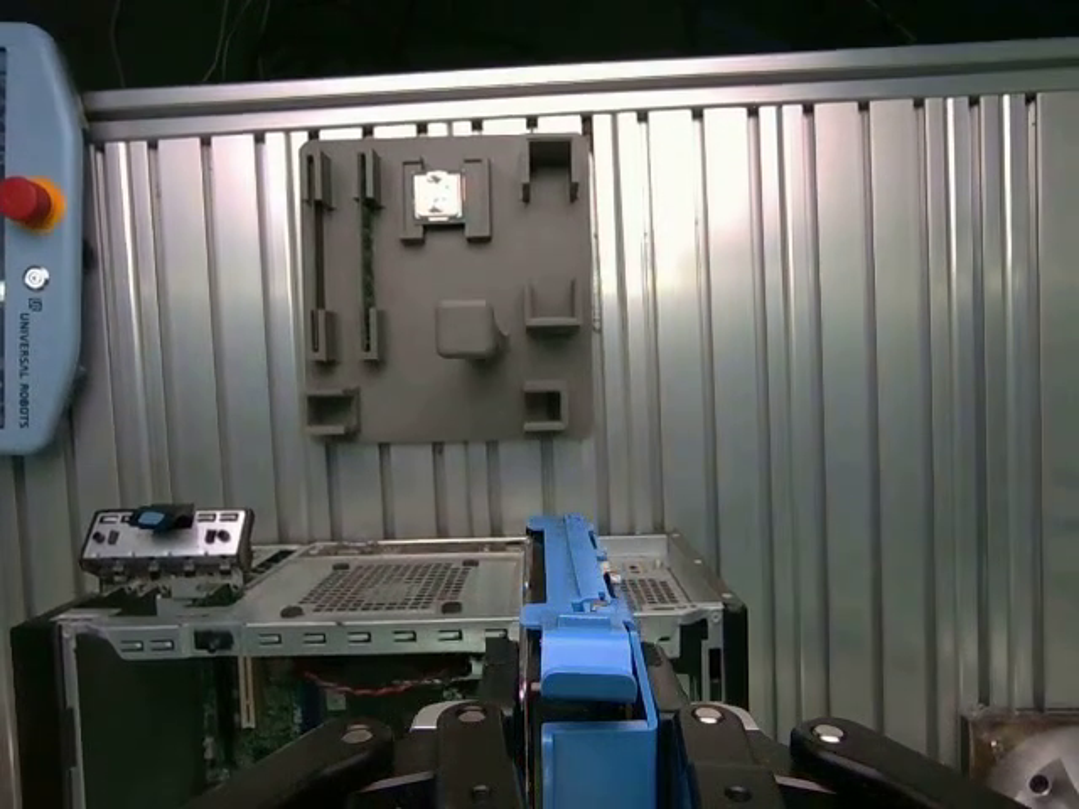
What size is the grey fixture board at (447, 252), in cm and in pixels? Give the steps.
Real span ≈ 21.6 cm
Edge pixels: (444, 139), (452, 441)
Apparent span = √((452 - 444)² + (441 - 139)²) = 302 px
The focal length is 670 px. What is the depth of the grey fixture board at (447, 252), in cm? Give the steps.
Depth = focal length · real span / apparent span = 670 · 21.6 / 302 = 47.9 cm
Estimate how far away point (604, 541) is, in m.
0.48
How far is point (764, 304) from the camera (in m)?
0.48
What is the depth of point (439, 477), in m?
0.49
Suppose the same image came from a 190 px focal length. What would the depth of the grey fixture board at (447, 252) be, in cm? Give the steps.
Depth = focal length · real span / apparent span = 190 · 21.6 / 302 = 13.6 cm
